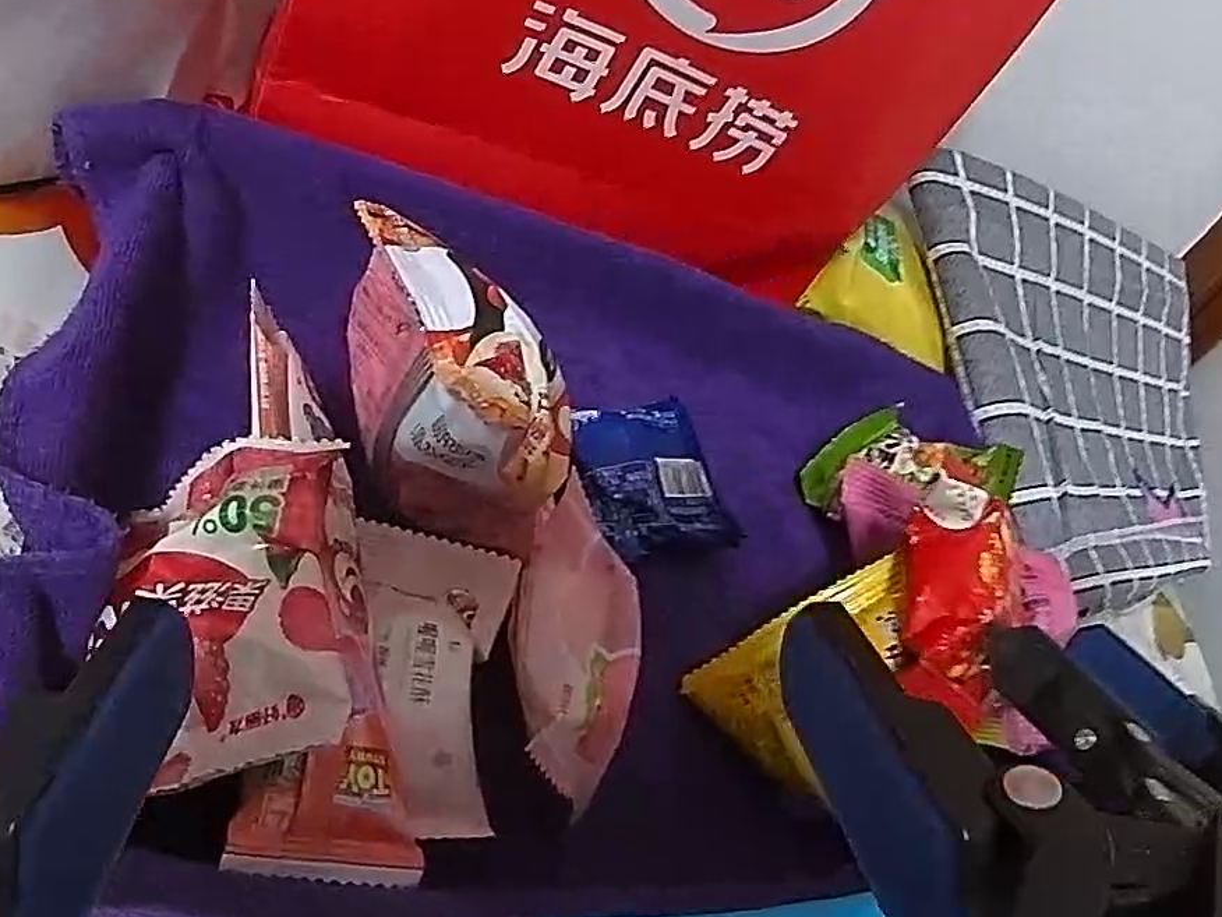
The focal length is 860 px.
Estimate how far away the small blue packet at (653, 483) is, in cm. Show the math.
True size ≈ 4.2 cm
Edge pixels: (626, 409), (676, 545)
Size in the image = √((676 − 626)² + (545 − 409)²) = 145 px
Distance = focal length × true size / size in the image = 860 × 4.2 / 145 = 24.9 cm
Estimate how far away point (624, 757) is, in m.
0.203
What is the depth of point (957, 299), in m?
0.343
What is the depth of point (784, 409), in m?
0.315
